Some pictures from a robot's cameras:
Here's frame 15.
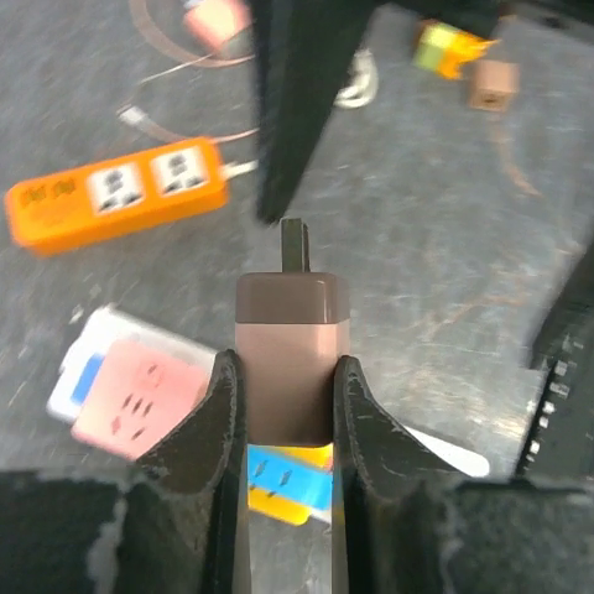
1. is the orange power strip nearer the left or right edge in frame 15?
left
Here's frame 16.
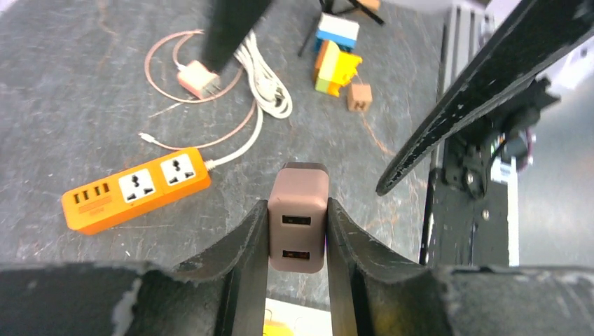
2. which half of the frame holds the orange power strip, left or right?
left
